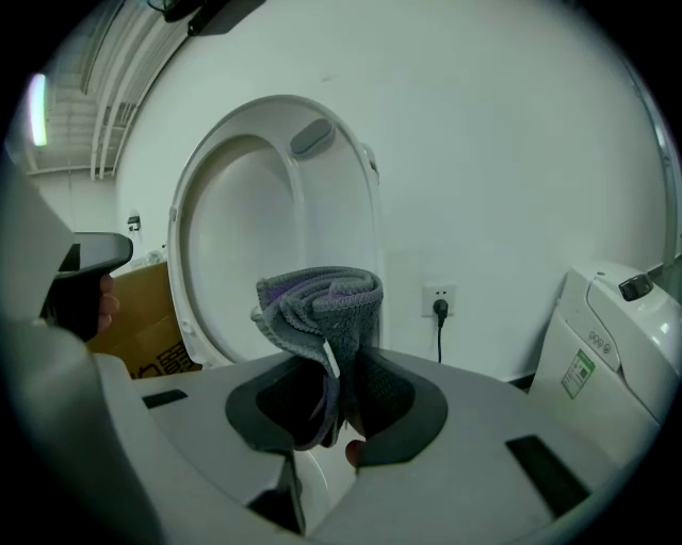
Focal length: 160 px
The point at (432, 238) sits 322 millimetres from the camera.
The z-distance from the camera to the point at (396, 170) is 304 millimetres.
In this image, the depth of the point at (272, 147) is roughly 131 millimetres.
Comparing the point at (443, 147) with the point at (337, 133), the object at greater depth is the point at (443, 147).
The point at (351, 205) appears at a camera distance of 115 millimetres.
